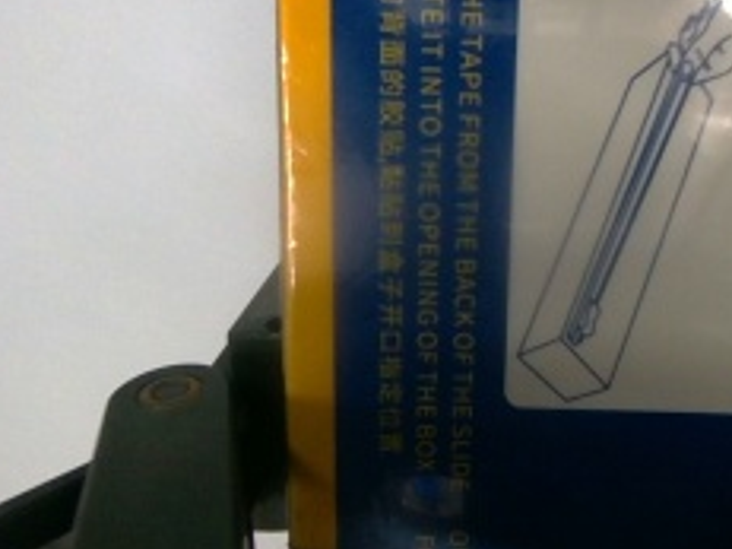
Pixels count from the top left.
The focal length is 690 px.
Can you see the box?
Yep
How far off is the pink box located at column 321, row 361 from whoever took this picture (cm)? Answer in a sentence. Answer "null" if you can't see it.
null
